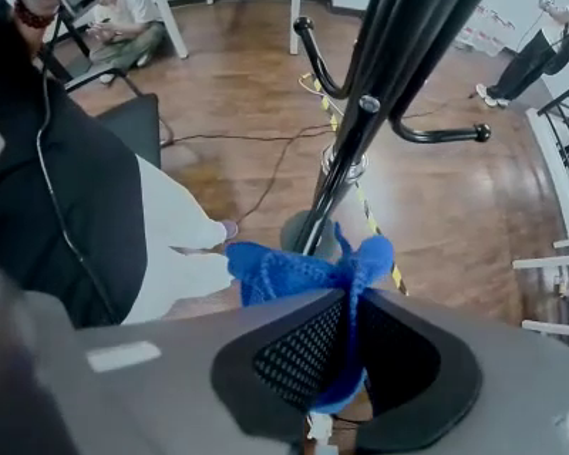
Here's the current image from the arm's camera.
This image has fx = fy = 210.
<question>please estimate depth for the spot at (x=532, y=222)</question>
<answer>It's 107.7cm away.</answer>
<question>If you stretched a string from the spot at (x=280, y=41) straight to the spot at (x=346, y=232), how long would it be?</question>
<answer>Just about 163.7cm.</answer>
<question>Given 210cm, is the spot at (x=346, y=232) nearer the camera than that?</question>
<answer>yes</answer>
